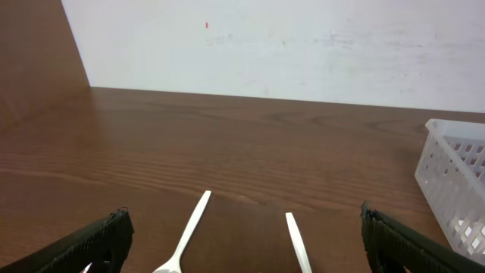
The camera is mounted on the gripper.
Does the straight-line distance between the gripper's fingertips and the white container seen at [450, 171] exceed 60 centimeters? Answer: No
Would the fingertips end up beyond the white strip seen at [297, 240] if the gripper moved forward exactly 30 centimeters? Answer: Yes
From the camera's view, compared with the white container seen at [450, 171], is the white strip seen at [297, 240] right or left? Answer: Left
